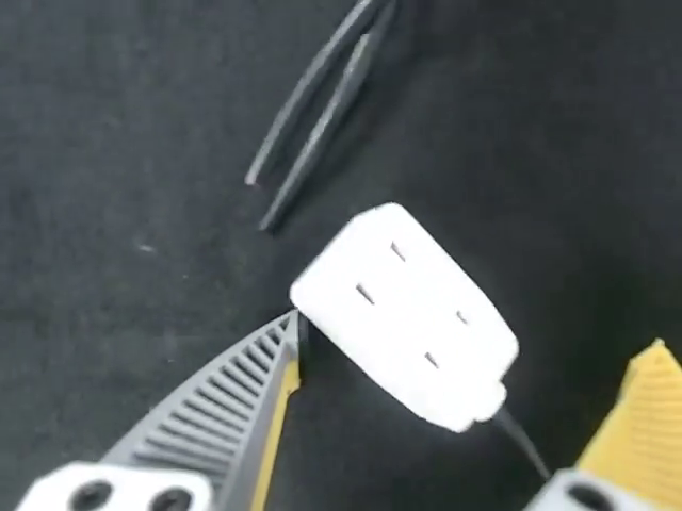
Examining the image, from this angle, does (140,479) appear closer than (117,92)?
Yes

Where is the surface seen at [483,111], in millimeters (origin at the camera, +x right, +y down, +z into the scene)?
(38, -35, 121)

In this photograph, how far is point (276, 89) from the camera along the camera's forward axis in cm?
11.8

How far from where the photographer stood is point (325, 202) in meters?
0.122

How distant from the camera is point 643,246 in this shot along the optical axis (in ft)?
0.417

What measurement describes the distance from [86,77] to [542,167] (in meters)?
0.114

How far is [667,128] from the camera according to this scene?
0.124m

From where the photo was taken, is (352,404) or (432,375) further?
(352,404)

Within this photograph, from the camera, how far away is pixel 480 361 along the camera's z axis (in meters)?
0.109

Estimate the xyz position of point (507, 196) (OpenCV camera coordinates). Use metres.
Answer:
(0.045, -0.014, 0.124)

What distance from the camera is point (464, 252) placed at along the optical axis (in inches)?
4.91

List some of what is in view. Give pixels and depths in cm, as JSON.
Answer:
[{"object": "socket block", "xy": [410, 313], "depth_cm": 10.7}]

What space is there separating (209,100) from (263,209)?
0.095 feet

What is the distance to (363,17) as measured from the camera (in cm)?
11.2

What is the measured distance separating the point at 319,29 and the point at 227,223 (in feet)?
0.170

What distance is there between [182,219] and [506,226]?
0.082 m

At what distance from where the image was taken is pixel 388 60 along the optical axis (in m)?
0.118

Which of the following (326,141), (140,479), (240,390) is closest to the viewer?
(140,479)
